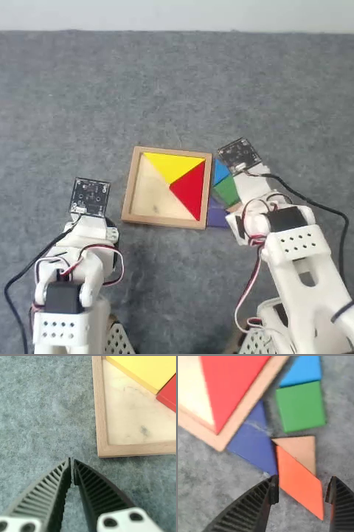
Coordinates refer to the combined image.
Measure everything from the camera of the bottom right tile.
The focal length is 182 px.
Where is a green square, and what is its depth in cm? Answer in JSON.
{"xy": [300, 405], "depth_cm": 14.7}
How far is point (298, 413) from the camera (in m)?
0.147
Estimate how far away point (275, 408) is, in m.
0.155
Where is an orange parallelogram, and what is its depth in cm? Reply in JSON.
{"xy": [300, 482], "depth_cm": 15.5}
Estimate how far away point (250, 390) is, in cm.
14.5
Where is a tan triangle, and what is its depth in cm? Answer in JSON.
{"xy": [299, 452], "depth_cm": 15.2}
